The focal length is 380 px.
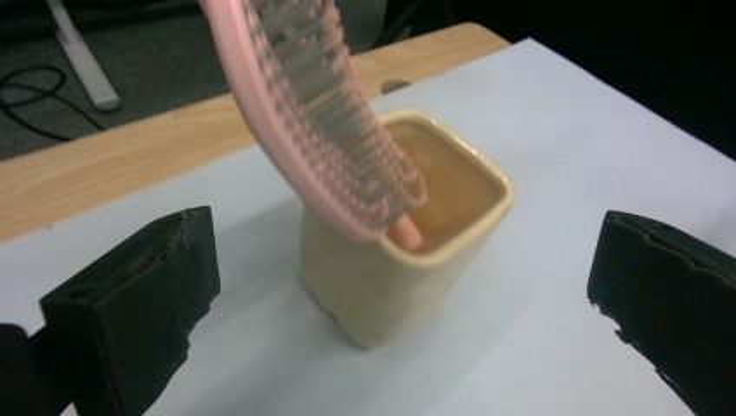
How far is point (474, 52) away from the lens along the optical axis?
0.526 m

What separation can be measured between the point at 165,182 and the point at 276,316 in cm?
13.8

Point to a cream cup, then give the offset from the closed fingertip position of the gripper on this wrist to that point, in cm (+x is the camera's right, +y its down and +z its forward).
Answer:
(408, 260), offset (0.6, 1.4, 3.4)

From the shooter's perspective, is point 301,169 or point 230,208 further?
point 230,208

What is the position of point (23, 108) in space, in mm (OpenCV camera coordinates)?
(-1001, -290, 1089)

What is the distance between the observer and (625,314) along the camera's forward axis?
7.6cm

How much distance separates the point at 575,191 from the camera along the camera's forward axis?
35.9cm

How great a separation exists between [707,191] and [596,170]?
128 mm

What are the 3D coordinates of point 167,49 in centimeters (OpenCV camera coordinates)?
(-72.7, -58.0, 136.4)

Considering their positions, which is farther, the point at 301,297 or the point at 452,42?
the point at 452,42

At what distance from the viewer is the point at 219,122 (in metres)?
0.358

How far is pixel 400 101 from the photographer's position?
1.306 ft

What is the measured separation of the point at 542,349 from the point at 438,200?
0.128m

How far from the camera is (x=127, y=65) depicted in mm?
1276

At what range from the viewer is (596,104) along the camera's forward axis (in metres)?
0.466

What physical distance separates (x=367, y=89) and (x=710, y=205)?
0.380 m

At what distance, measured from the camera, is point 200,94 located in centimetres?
124.8

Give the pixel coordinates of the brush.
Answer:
(322, 111)

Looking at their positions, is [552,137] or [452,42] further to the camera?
[452,42]
